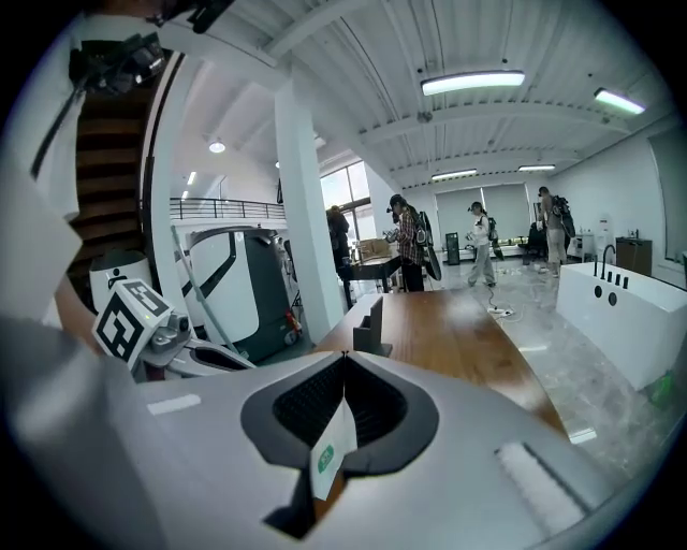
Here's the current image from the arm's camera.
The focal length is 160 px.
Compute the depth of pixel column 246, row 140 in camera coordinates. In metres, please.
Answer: ~3.99 meters
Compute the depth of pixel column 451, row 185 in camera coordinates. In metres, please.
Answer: ~4.22 meters
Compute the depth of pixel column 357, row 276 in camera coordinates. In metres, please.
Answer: ~1.61 meters
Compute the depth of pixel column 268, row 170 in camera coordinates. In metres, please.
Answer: ~6.22 meters
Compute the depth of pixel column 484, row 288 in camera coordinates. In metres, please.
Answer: ~2.44 meters
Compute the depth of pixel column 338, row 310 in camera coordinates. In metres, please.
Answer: ~1.27 meters
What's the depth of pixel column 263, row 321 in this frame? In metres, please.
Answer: ~1.13 meters
